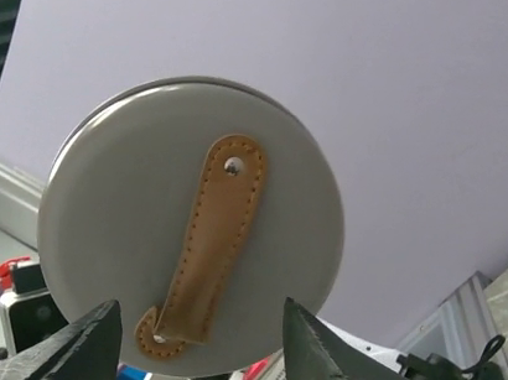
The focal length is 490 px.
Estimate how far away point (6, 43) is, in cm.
315.9
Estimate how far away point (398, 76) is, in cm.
67.2
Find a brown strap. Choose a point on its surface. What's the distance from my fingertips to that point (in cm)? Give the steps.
Where the fingertips would meet: pixel (200, 311), depth ≈ 14.9 cm
Brown strap: pixel (202, 248), depth ≈ 15.9 cm
Ahead = object depth - fingertip depth = 15.9 - 14.9 = 1.0 cm
Right of the fingertips ≈ 0.0 cm
Down from the fingertips ≈ -1.9 cm
Total distance = √(ahead² + right² + down²) = √(1.0² + 0.0² + (-1.9)²) = 2.1 cm
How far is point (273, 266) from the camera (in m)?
0.171
